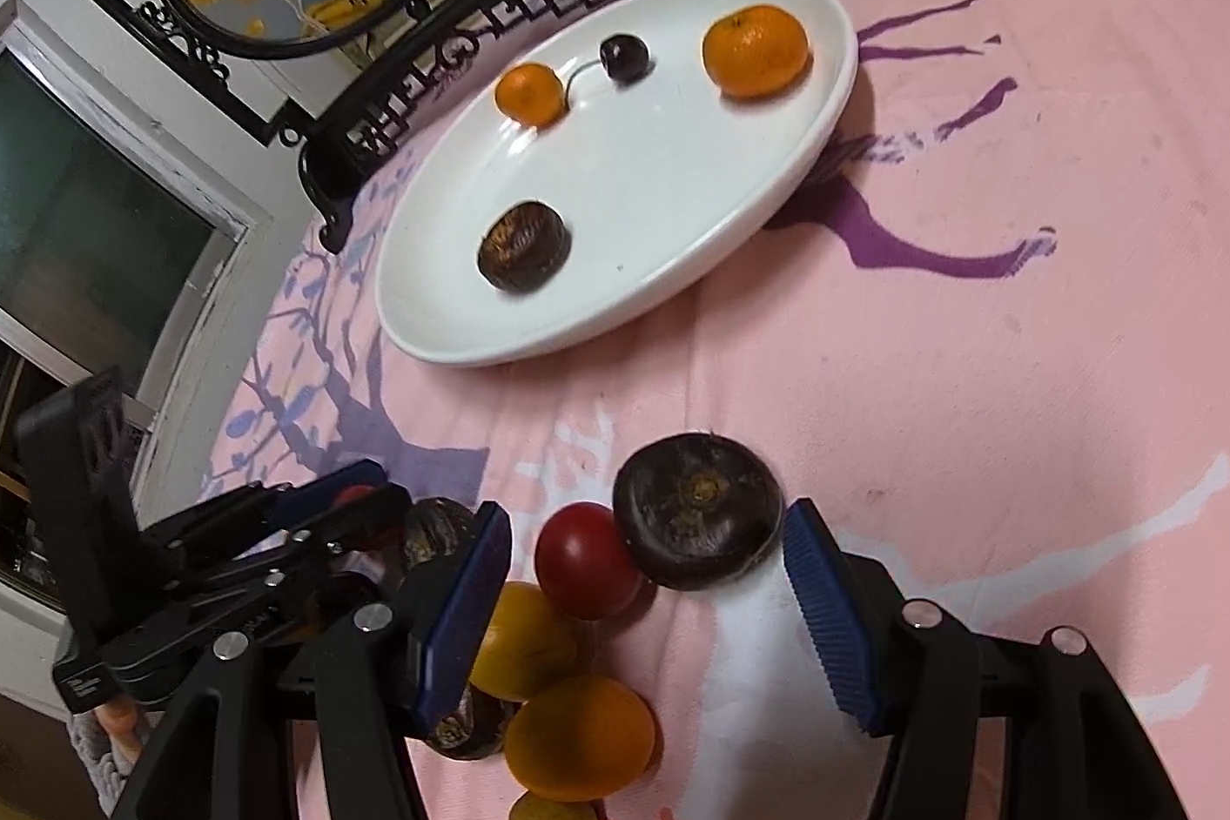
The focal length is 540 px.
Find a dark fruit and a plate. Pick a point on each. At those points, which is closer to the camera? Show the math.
Dark fruit: pixel (698, 514), depth ≈ 12.0 cm
Plate: pixel (659, 172), depth ≈ 21.5 cm
Compare the depths: 12.0 < 21.5
Closer: dark fruit
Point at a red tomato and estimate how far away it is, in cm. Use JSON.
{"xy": [585, 561], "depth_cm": 13.0}
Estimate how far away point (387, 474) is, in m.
0.227
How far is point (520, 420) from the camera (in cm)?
19.7
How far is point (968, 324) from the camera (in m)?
0.130
